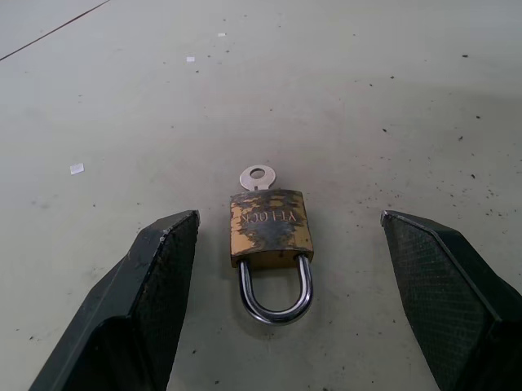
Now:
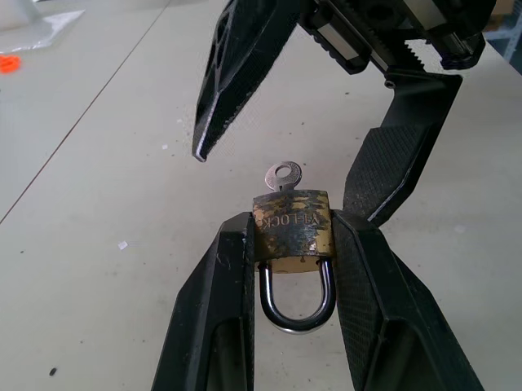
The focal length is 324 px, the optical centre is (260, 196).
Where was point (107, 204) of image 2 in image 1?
[83, 108]
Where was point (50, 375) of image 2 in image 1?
out of view
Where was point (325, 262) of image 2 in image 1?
on the gripper
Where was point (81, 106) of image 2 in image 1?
out of view
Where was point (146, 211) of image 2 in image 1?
[131, 131]
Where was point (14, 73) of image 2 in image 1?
out of view
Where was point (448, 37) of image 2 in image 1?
moved
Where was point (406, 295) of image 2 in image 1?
on the gripper
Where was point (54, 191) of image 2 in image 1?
[26, 74]
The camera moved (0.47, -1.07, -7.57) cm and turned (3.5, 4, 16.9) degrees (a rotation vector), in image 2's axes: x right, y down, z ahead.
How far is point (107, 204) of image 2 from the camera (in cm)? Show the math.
Match in image 1: (83, 108)
Lens distortion: small
With the camera's turn undone = (83, 108) rotated by (-3.5, -4, -16.9) degrees = (39, 185)
Disparity in x = 39 − 107 = -68 px
Pixels from centre = 39 − 260 = -221 px
Depth = (focal length × move right − pixels from centre × move ahead) ÷ disparity = (324 × 0.47 − (-221) × (-7.57)) ÷ (-68) = (152.28 − 1672.97) ÷ (-68) = -1520.69 ÷ (-68) = 22.4 cm
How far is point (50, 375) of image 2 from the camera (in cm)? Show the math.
Match in image 1: out of view, so can't triangulate
Estimated depth ≈ 14.9 cm
